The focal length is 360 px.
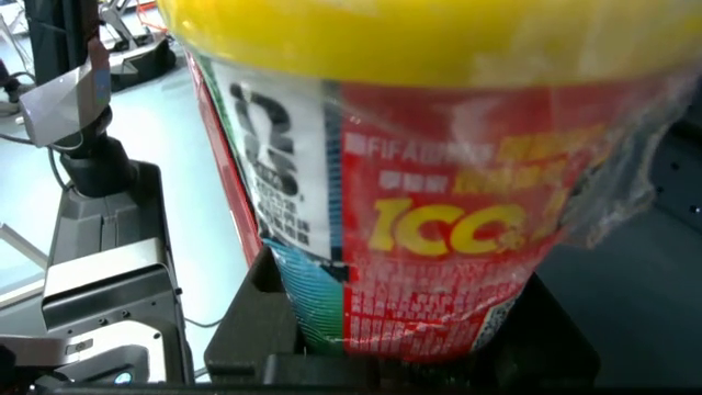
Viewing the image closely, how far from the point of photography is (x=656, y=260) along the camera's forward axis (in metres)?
0.265

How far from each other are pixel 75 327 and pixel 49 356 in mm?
60

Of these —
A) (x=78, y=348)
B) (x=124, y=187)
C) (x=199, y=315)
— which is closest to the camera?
(x=78, y=348)

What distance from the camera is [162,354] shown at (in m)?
0.410

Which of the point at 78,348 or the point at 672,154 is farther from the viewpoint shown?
the point at 78,348

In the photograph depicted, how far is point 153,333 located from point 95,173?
0.270 meters

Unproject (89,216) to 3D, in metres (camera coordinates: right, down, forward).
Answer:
(-0.397, 0.031, 0.544)

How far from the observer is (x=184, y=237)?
1578 millimetres

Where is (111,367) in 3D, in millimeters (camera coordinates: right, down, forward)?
(-273, 195, 408)

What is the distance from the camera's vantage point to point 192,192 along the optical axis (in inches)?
69.79

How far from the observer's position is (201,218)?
1.639 meters

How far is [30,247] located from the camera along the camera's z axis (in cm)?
146.0

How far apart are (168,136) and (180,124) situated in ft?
0.396

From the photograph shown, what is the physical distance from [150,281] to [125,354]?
0.328ft

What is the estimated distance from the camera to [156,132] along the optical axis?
7.256 feet

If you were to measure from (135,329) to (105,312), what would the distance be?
64mm

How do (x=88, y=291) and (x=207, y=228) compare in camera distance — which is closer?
(x=88, y=291)

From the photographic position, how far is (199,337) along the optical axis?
1.251 metres

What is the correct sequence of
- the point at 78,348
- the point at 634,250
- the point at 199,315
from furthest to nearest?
1. the point at 199,315
2. the point at 78,348
3. the point at 634,250

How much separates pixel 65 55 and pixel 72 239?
27.0 cm

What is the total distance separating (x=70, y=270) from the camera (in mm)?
473

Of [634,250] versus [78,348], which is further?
[78,348]

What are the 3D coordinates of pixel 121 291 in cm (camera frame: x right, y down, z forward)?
(-30.2, 12.5, 47.1)
